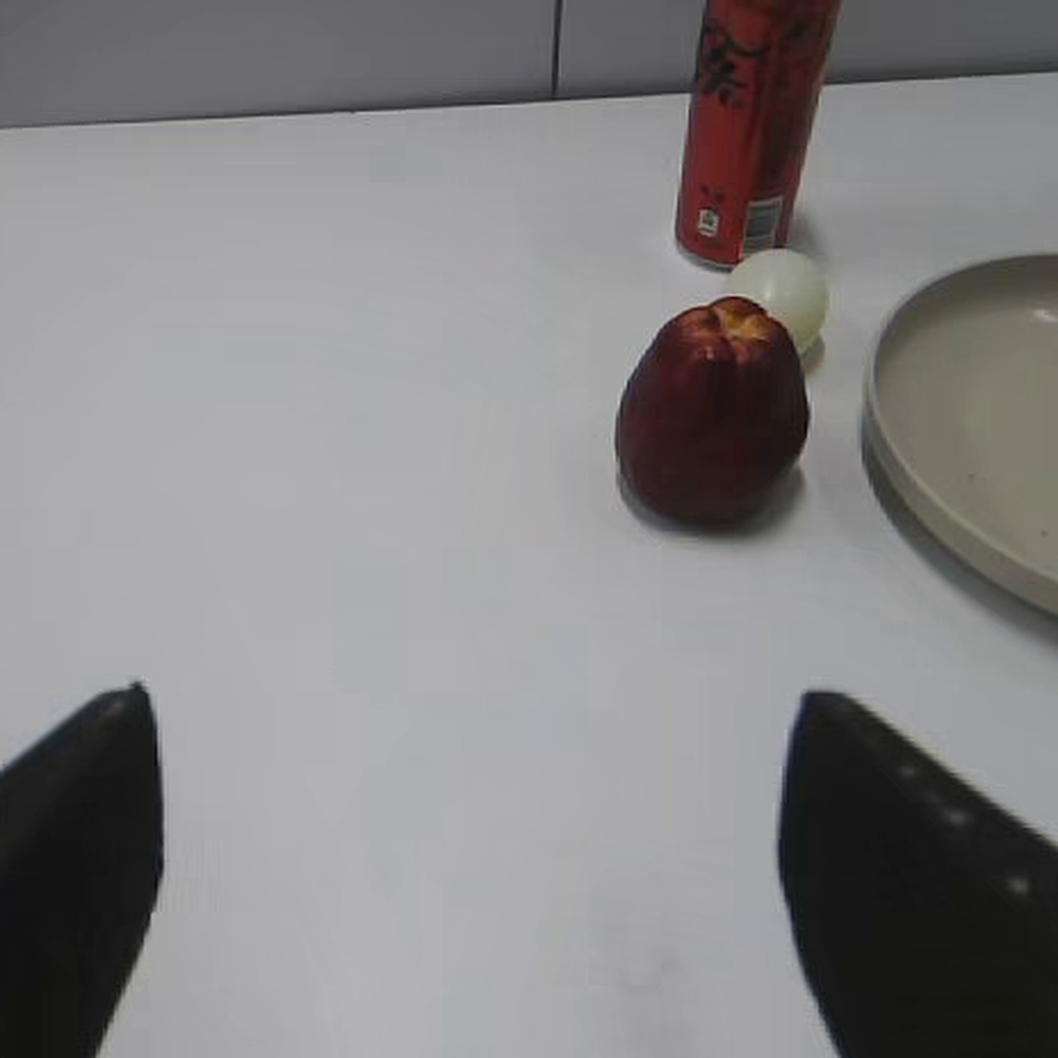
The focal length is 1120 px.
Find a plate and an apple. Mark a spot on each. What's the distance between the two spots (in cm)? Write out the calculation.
Plate: at (990, 491), depth ≈ 45.8 cm
Apple: at (714, 411), depth ≈ 41.8 cm
Gap in the image plane ≈ 12.5 cm
Depth gap = 45.8 − 41.8 = 4.0 cm
Total distance = √(gap in the image plane² + depth gap²) = √(12.5² + 4.0²) = 13.1 cm
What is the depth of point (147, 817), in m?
0.115
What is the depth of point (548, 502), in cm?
46.6
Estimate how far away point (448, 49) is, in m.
0.670
